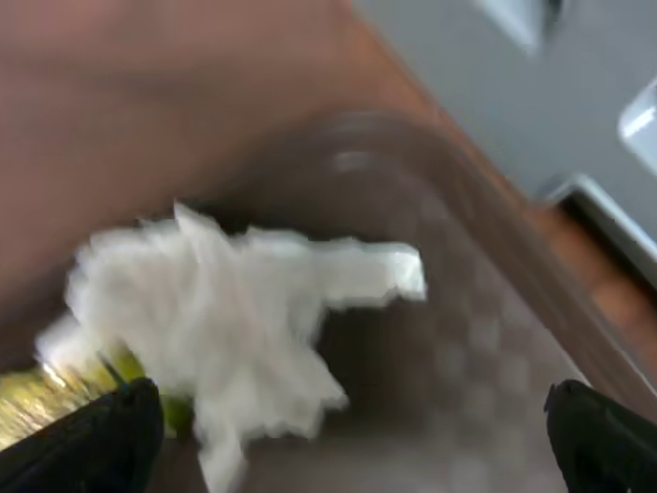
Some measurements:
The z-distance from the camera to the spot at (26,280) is 7 in.
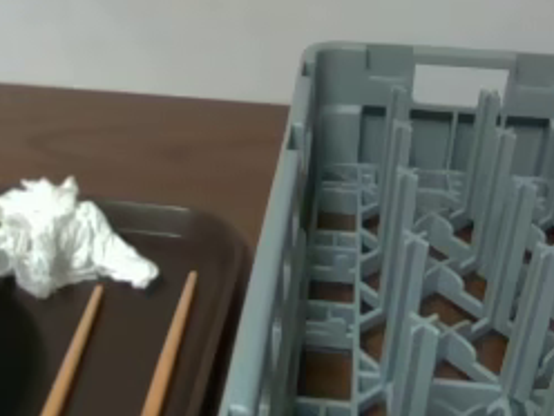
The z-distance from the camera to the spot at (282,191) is 12 in.
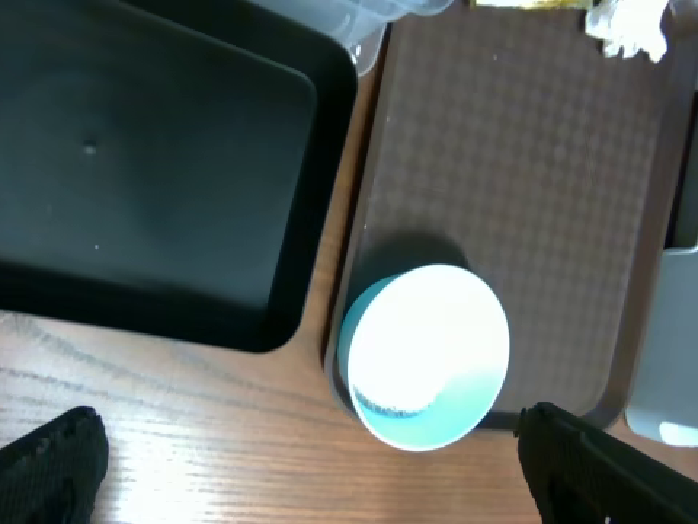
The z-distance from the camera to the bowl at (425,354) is 13 in.
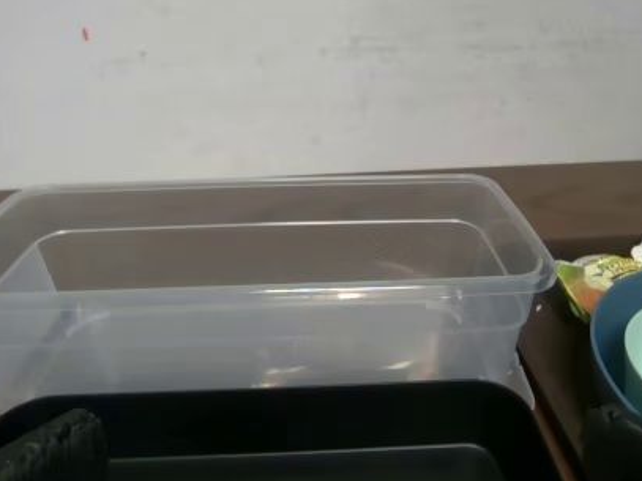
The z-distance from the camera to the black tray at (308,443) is 11 in.
